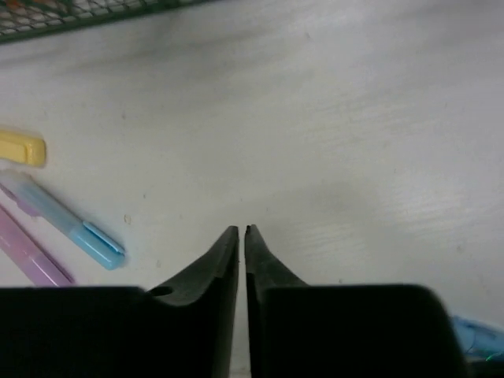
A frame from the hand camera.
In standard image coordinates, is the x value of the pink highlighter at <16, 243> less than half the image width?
yes

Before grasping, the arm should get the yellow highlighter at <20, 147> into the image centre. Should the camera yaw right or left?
left

